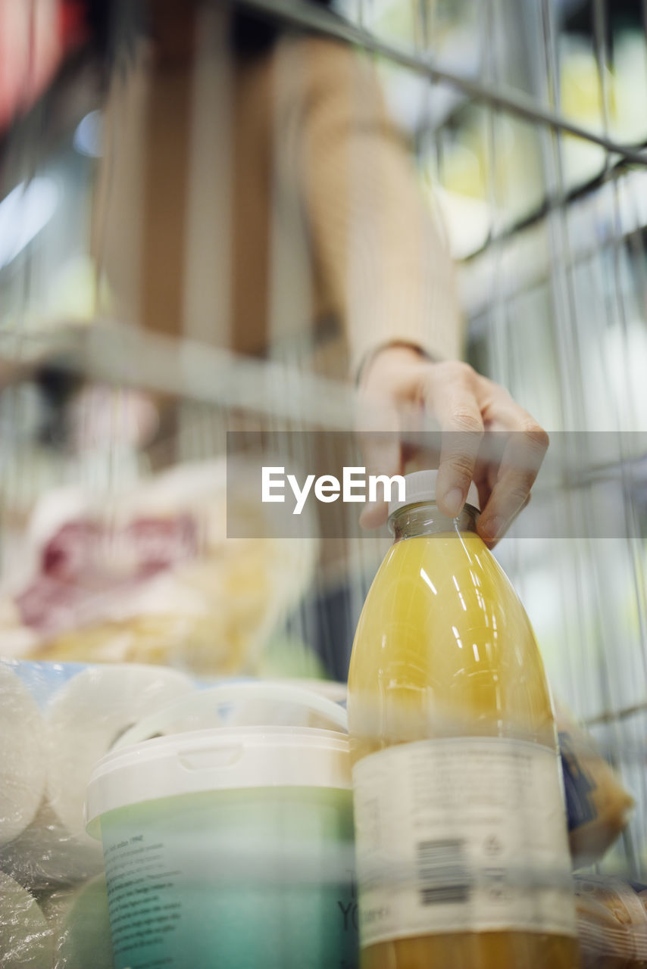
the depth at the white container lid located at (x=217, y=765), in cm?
Roughly 62.7 cm
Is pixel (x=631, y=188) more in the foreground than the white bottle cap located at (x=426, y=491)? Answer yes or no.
No
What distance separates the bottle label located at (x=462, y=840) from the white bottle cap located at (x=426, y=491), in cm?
Roughly 17.2 cm
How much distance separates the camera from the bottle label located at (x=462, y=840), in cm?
Roughly 58.3 cm
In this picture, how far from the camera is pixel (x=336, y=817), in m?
Roughly 0.633 m
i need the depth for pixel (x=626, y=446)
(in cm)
Roughly 84.2 cm
